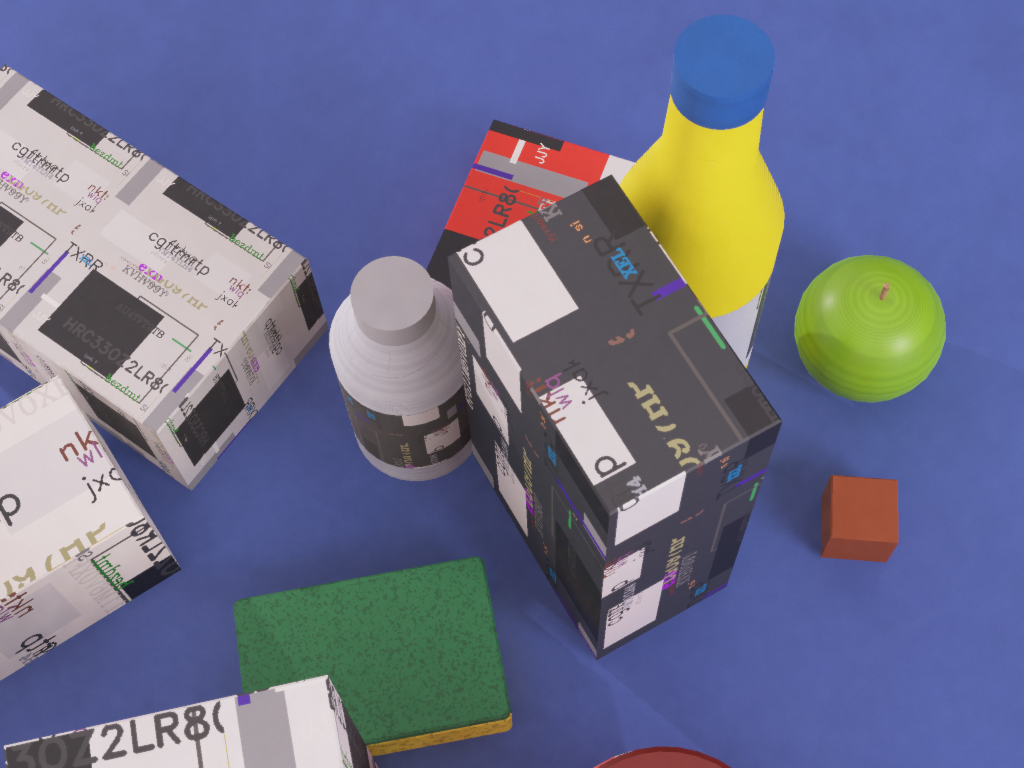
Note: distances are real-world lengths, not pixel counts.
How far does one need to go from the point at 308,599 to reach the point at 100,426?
0.437ft

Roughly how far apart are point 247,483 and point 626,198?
0.772ft

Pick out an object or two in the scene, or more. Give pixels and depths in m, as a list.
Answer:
- bottle [402, 370]: 0.582 m
- sponge [387, 651]: 0.607 m

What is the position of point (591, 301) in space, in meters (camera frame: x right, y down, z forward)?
(0.025, -0.026, 0.501)

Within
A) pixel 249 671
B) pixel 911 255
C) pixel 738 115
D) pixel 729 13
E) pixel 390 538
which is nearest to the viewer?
pixel 738 115

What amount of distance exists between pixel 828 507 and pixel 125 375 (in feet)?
0.93

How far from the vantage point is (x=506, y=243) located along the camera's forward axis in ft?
1.67

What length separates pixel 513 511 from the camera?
0.64m

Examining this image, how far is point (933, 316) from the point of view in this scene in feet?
2.09

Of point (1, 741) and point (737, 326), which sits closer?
point (737, 326)

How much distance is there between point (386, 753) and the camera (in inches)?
24.29

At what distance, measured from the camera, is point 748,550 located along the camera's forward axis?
650 millimetres

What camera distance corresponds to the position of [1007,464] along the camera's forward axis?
26.06 inches

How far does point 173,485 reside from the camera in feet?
2.19

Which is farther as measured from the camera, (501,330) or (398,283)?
(398,283)

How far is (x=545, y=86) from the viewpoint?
2.443 feet

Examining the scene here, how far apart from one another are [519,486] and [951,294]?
0.745 ft

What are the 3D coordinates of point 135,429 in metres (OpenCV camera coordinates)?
(-0.150, 0.018, 0.630)
